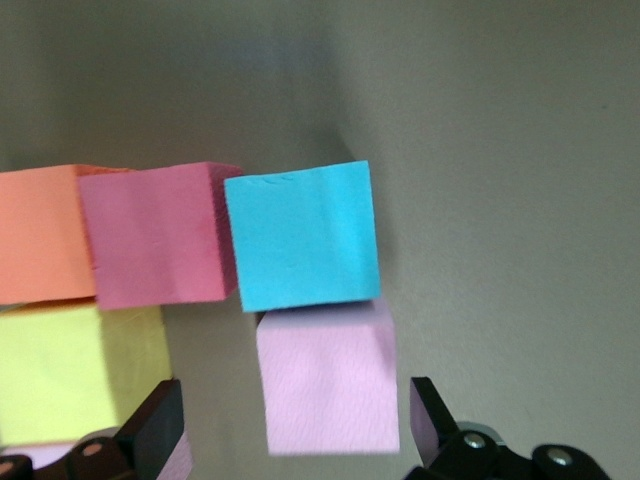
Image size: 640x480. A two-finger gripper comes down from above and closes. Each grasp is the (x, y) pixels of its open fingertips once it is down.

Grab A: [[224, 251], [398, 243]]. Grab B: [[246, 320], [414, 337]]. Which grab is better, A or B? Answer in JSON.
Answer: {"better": "B", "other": "blocked"}

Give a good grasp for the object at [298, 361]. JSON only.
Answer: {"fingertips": [[230, 318], [409, 276]]}

